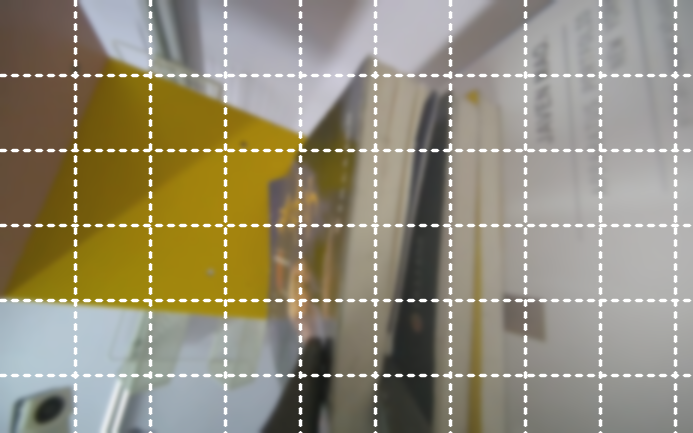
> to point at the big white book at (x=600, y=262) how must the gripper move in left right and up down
Move 7.5 centimeters right and 4.3 centimeters up to align with the big white book at (x=600, y=262).
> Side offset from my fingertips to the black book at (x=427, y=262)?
Roughly 3.3 centimeters right.
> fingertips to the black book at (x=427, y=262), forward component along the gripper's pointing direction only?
About 1.1 centimeters.
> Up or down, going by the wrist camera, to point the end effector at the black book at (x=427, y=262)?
Direction: up.
